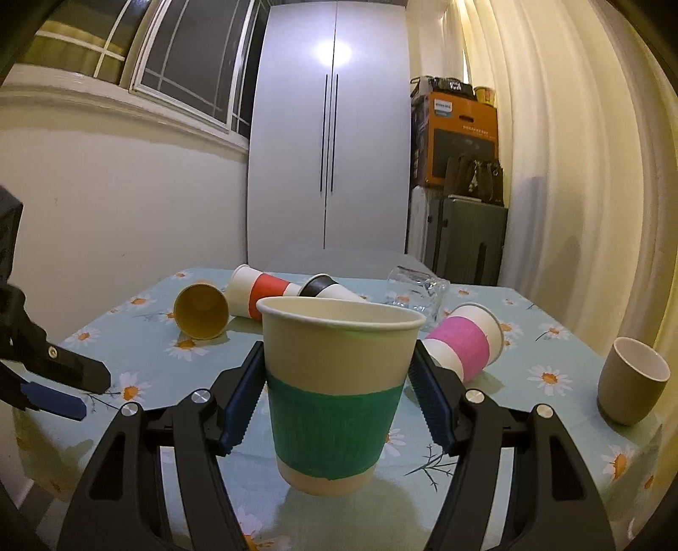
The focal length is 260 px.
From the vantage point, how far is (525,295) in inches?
34.02

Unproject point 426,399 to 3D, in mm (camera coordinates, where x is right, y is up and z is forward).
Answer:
(34, -44, 87)

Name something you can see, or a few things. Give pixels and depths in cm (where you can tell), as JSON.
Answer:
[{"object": "green-banded cup", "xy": [335, 394], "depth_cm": 8.4}, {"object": "table", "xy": [576, 406]}]

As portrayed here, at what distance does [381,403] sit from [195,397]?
6.7cm

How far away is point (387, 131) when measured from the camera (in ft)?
4.510

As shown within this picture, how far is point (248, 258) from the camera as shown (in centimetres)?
166.5

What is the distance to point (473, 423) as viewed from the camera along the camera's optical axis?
63mm

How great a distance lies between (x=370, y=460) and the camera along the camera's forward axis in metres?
0.099

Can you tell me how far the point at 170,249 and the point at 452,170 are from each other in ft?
4.300

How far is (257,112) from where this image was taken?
1.365m

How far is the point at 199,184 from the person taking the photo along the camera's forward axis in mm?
1033

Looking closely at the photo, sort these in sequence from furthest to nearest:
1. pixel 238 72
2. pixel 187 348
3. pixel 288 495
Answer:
1. pixel 238 72
2. pixel 187 348
3. pixel 288 495

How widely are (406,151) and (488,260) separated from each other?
0.828 m

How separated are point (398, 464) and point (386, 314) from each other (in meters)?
0.111

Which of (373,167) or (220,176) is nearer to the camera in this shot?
(220,176)

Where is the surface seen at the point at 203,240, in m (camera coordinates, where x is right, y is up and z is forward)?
(-0.646, 0.203, 1.143)

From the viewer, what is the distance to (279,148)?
1.441 meters

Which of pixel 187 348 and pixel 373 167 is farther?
pixel 373 167
